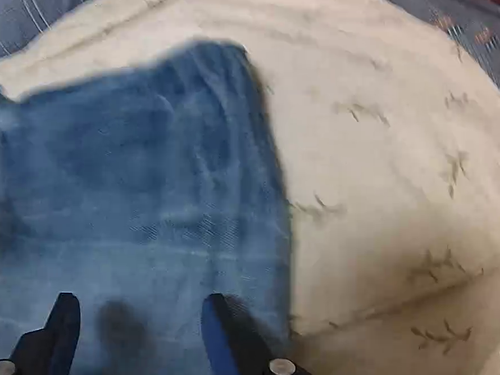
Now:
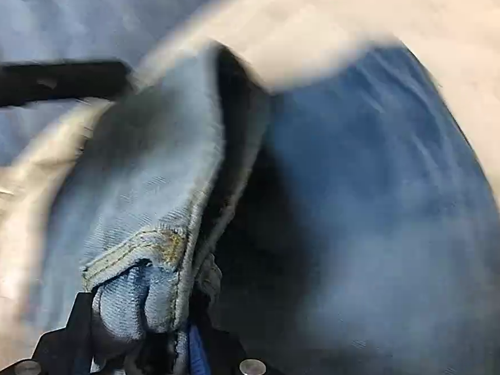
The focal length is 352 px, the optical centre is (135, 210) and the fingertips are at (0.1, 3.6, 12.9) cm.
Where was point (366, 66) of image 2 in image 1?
[180, 63]
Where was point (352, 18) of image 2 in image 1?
[212, 15]
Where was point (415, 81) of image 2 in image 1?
[225, 85]
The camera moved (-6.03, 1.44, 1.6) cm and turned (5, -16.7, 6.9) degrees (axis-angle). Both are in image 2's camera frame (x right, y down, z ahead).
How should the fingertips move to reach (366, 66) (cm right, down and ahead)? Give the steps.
Same point in image 1: (180, 63)
Lens distortion: too large to triangulate
Estimated depth ≈ 15.0 cm
Right of the camera ≈ 12.7 cm
Down from the camera ≈ -7.9 cm
From the fingertips = (right, down, depth) - fingertips = (12.7, -7.9, 15.0) - (0.1, 3.6, 12.9) = (12.6, -11.5, 2.1) cm
Between the fingers? no
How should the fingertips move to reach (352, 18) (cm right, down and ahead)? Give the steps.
Same point in image 1: (212, 15)
Lens distortion: too large to triangulate
Estimated depth ≈ 20.4 cm
Right of the camera ≈ 16.9 cm
Down from the camera ≈ -15.0 cm
From the fingertips = (right, down, depth) - fingertips = (16.9, -15.0, 20.4) - (0.1, 3.6, 12.9) = (16.8, -18.6, 7.5) cm
Between the fingers? no
